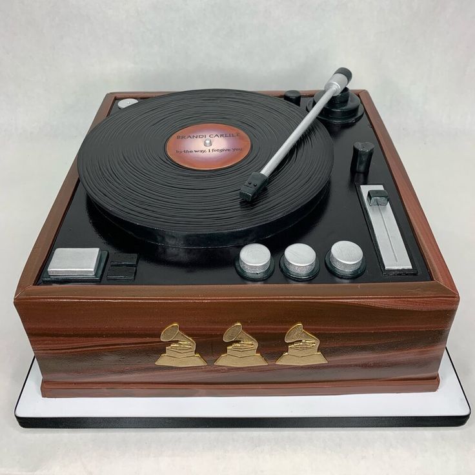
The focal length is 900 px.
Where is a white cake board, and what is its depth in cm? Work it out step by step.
Pixel: (250, 409)
Opposite edges: (15, 412), (470, 409)
Size in pixels = sqrt((470 - 15)^2 + (412 - 409)^2) = 455 px
True size: about 43.5 cm
Distance from the camera = focal length * true size / size in pixels = 900 * 43.5 / 455 = 86.0 cm
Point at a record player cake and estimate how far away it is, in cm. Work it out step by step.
Pixel: (237, 252)
Opposite edges: (27, 261), (437, 248)
Size in pixels = sqrt((437 - 27)^2 + (261 - 248)^2) = 410 px
True size: about 38.7 cm
Distance from the camera = focal length * true size / size in pixels = 900 * 38.7 / 410 = 85.0 cm
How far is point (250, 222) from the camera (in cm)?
82.9
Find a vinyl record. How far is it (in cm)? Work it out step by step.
Pixel: (203, 166)
Opposite edges: (79, 170), (331, 164)
Size in pixels = sqrt((331 - 79)^2 + (170 - 164)^2) = 252 px
True size: about 25.5 cm
Distance from the camera = focal length * true size / size in pixels = 900 * 25.5 / 252 = 91.1 cm
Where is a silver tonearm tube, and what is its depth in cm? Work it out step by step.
Pixel: (295, 136)
Opposite edges: (243, 198), (348, 70)
Size in pixels = sqrt((348 - 243)^2 + (198 - 70)^2) = 166 px
True size: about 17.0 cm
Distance from the camera = focal length * true size / size in pixels = 900 * 17.0 / 166 = 92.2 cm
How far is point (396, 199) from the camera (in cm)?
89.9
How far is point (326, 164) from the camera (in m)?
0.907
